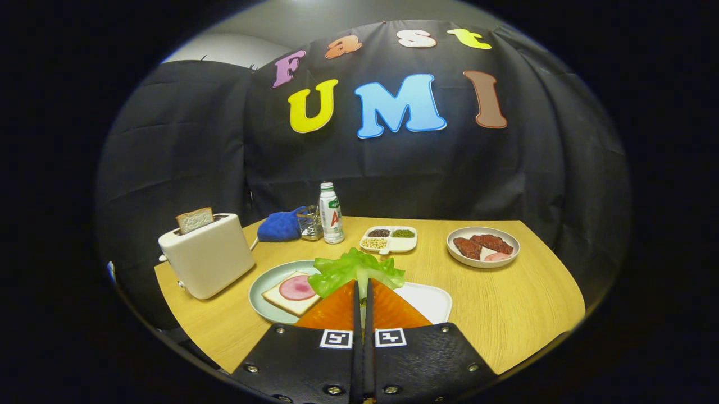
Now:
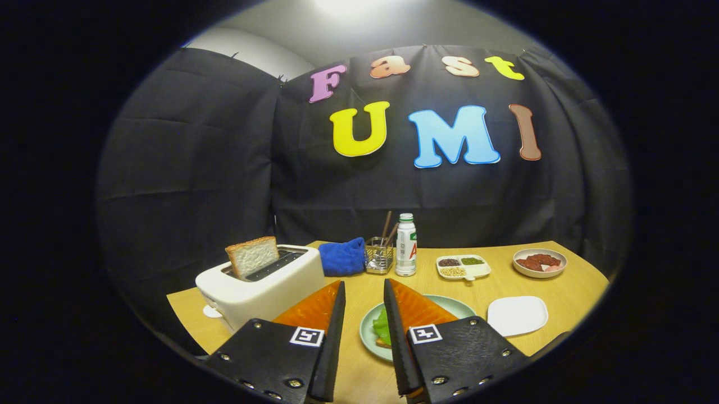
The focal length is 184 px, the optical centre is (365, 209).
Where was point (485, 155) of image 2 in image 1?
[428, 122]
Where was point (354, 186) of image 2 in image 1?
[307, 160]
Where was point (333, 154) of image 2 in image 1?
[291, 132]
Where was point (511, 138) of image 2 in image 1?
[465, 104]
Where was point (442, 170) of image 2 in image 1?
[384, 139]
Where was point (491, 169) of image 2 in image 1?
[437, 137]
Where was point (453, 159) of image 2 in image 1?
[394, 128]
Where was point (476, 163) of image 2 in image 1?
[418, 130]
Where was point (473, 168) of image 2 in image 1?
[416, 136]
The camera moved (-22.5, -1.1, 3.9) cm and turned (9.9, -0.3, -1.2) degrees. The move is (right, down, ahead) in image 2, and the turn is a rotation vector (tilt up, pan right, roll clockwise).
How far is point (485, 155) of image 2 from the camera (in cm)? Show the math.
Match in image 1: (428, 122)
Lens distortion: too large to triangulate
Depth ≈ 58.6 cm
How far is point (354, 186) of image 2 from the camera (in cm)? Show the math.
Match in image 1: (307, 160)
Lens distortion: too large to triangulate
Depth ≈ 84.2 cm
